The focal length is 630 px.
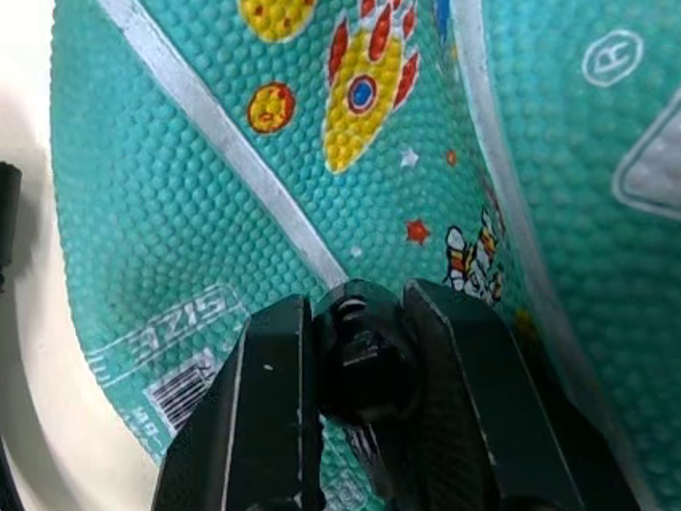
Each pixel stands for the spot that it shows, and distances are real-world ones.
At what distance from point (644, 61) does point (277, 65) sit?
0.173 ft

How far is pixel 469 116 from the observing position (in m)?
0.08

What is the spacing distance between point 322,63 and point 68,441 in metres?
0.12

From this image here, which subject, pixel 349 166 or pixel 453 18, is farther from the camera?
pixel 349 166

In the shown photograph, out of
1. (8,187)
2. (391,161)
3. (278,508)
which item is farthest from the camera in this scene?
(8,187)

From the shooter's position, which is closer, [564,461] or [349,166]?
[564,461]

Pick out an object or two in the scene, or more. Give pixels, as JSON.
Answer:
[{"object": "needle", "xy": [360, 351]}]

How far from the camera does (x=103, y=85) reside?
9.4 centimetres

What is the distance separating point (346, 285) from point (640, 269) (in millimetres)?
52

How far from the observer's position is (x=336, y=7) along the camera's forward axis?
98 mm

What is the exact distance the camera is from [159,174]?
3.84 inches

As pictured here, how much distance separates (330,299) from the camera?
0.11 meters

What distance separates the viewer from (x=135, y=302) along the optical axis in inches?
4.13

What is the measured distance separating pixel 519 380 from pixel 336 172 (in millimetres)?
50

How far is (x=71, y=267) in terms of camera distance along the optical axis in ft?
0.34

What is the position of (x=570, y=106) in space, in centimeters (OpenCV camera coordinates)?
(2.4, -1.6, 6.9)

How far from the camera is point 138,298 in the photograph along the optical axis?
0.343 ft

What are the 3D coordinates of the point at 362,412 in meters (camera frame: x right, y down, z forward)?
(0.003, 0.023, 0.091)
